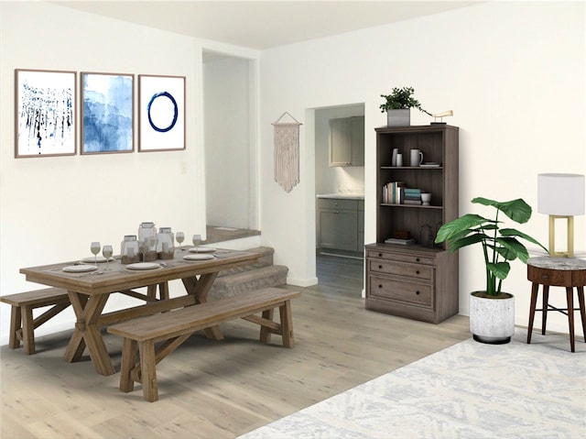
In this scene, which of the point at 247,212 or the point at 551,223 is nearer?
the point at 551,223

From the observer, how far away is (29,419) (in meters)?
3.33

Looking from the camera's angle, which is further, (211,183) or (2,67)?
(211,183)

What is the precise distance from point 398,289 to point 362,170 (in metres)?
3.69

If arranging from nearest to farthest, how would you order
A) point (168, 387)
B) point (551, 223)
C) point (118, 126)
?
point (168, 387) → point (551, 223) → point (118, 126)

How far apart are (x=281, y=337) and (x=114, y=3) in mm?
3164

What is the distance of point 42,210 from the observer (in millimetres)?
5125

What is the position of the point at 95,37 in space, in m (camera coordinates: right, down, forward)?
(-1.80, -1.67, 5.44)

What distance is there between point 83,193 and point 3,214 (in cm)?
75

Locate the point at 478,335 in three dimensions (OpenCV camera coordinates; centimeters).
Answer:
(145, 91, 466)

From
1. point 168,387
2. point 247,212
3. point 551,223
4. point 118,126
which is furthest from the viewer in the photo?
point 247,212

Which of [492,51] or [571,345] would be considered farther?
[492,51]

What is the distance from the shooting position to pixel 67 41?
17.1 ft

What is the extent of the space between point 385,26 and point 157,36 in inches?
89.4

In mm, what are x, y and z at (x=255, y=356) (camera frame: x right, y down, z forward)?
(-279, 1009, 4371)

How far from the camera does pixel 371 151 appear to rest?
611 centimetres

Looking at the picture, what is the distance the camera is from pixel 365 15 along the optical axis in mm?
5570

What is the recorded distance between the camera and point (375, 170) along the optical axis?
5914 mm

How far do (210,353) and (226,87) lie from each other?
405 centimetres

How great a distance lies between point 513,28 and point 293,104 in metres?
2.58

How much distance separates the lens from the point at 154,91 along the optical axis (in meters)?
5.96

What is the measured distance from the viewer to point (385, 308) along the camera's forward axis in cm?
555

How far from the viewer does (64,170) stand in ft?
17.3
